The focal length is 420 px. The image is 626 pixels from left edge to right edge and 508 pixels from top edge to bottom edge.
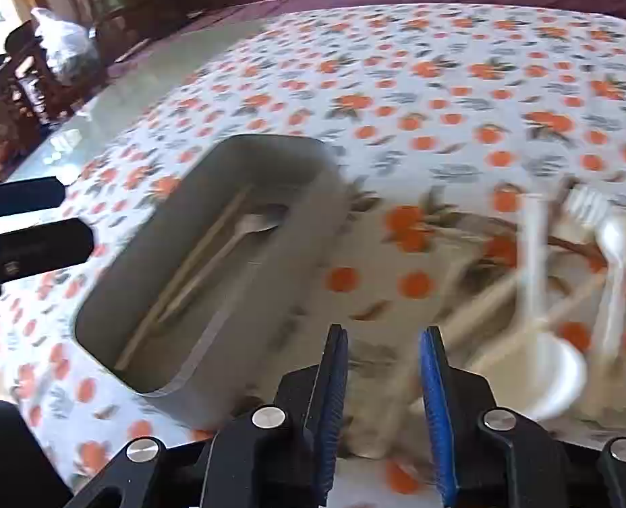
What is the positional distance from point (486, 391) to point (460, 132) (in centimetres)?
30.0

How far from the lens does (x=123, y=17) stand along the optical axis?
1538 millimetres

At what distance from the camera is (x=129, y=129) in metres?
0.59

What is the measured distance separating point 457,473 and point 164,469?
55mm

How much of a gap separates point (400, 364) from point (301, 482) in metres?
0.16

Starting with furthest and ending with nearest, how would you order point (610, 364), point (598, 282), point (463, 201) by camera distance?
point (463, 201) > point (598, 282) > point (610, 364)

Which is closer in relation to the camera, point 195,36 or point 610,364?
point 610,364

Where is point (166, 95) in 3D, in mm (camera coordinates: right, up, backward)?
(-256, 261, -638)

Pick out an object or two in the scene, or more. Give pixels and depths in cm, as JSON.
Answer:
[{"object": "metal spoon", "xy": [245, 232], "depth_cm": 32.3}, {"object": "pale wooden chopstick", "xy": [175, 280], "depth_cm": 31.6}, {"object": "fork", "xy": [586, 209], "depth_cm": 23.6}, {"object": "grey metal tray", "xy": [251, 329], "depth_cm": 22.9}]

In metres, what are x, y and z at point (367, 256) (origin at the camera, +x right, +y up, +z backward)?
(0.036, -0.002, -0.277)

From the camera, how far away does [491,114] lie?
341mm

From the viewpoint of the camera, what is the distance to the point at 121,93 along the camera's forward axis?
30.20 inches

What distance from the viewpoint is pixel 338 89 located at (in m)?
0.46

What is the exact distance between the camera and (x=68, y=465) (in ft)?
0.77

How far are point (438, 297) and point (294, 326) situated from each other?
90 millimetres

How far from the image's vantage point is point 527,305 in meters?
0.20

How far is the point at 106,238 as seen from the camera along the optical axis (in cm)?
40.0

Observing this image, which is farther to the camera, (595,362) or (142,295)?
(142,295)
